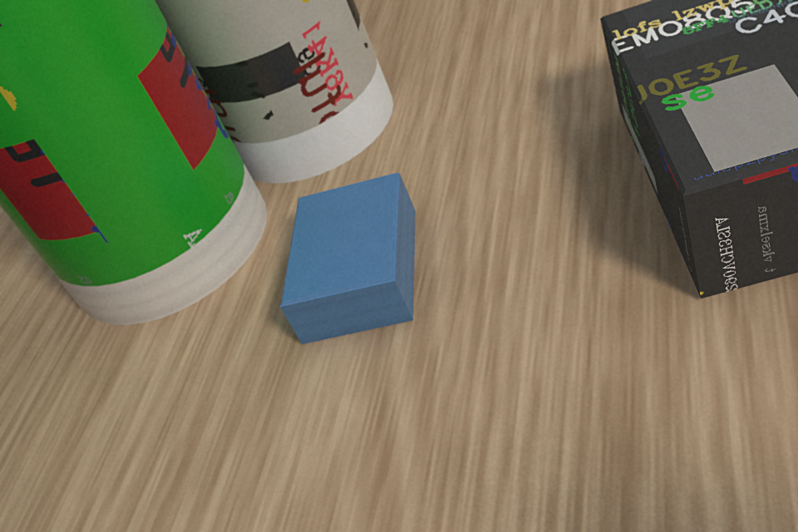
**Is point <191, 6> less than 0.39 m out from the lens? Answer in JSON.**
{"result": true}

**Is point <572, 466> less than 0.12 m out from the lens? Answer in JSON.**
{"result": false}

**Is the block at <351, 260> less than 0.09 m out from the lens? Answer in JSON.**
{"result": false}

